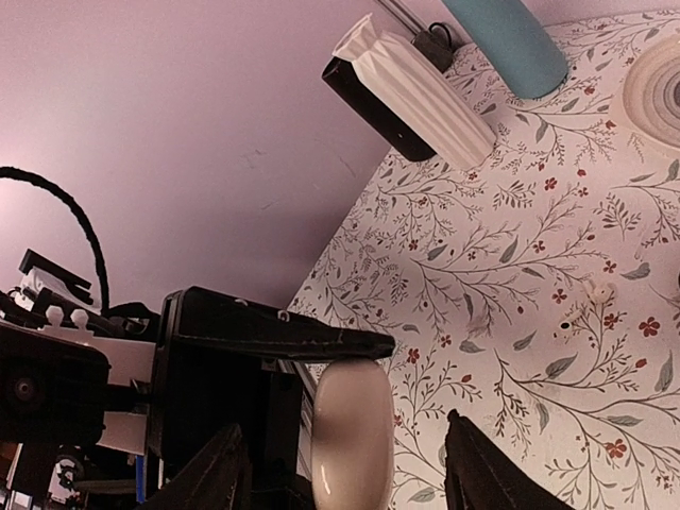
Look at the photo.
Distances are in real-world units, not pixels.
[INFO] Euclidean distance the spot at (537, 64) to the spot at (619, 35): 15 centimetres
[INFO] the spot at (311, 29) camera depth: 64 centimetres
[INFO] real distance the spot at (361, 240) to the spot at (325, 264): 10 centimetres
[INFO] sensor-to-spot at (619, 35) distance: 33 centimetres
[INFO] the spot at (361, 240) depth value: 61 centimetres
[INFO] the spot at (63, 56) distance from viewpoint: 47 centimetres
